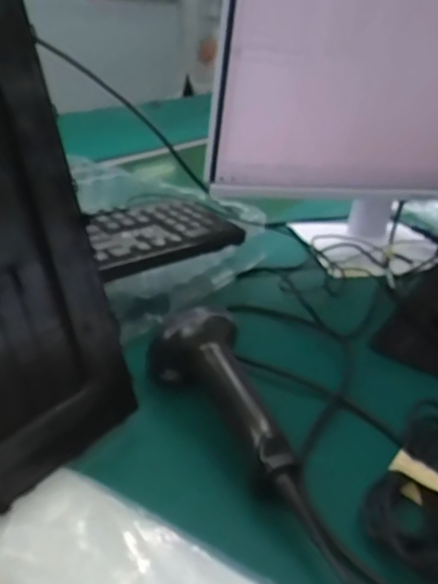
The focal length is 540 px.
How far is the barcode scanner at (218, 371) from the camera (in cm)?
41.1
